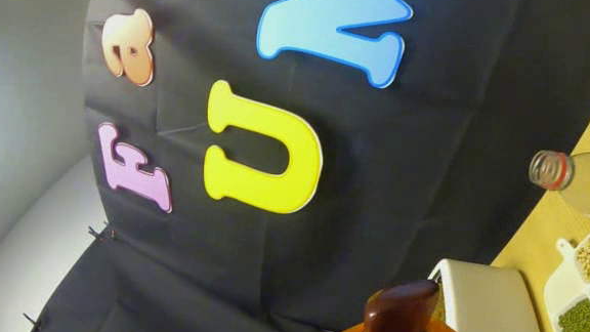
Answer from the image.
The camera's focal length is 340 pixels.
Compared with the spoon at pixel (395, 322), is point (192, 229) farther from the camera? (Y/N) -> Y
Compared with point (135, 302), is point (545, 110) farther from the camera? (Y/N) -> N
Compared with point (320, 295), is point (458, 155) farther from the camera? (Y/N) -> N
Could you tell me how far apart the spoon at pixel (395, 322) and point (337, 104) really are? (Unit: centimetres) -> 60.0
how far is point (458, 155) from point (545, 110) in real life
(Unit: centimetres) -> 20.6
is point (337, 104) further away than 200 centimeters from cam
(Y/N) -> N
